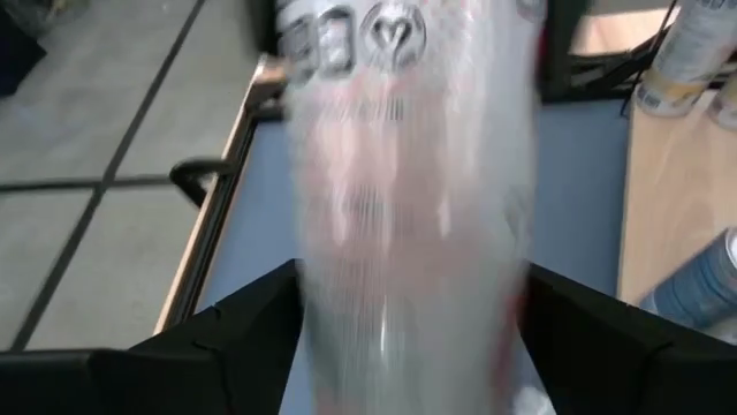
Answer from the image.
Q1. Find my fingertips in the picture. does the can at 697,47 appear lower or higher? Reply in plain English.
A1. The can at 697,47 is higher in the picture.

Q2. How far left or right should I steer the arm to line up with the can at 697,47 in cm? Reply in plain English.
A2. 30.2 cm right.

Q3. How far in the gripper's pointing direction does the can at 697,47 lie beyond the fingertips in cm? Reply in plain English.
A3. 29.3 cm or so.

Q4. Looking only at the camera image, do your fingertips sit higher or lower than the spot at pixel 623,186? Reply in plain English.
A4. The fingertips are lower in the camera image.

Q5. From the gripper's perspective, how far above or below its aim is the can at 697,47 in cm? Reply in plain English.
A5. Nudge it 8.1 cm up.

